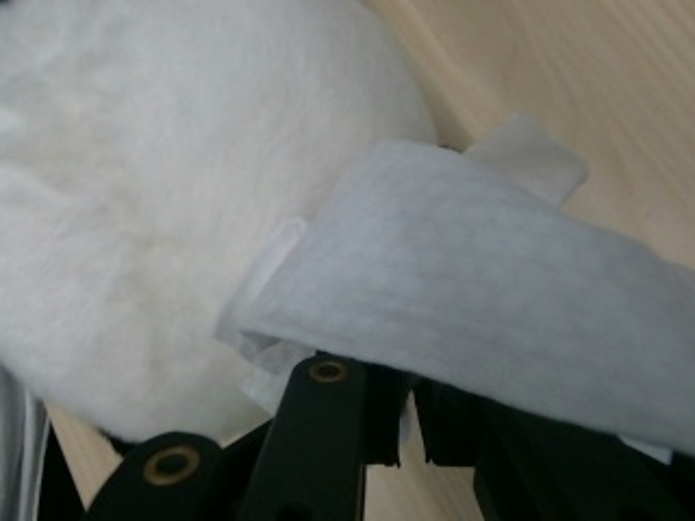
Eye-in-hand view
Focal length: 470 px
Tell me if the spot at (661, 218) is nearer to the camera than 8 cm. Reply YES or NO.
NO

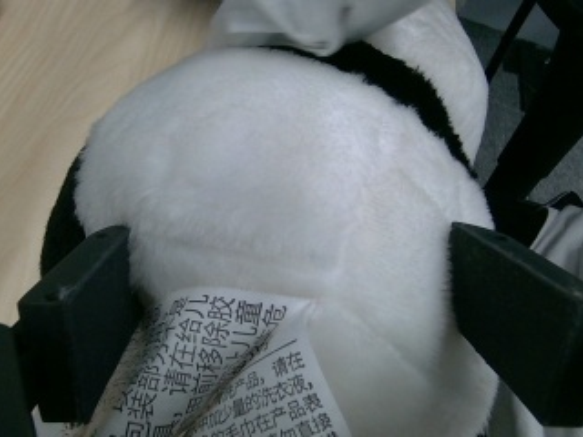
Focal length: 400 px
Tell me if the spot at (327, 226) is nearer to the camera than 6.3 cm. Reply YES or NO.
NO

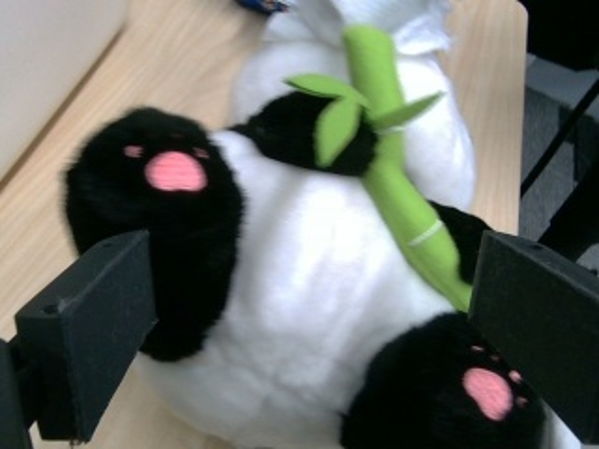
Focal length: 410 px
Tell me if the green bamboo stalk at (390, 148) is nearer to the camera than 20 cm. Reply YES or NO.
YES

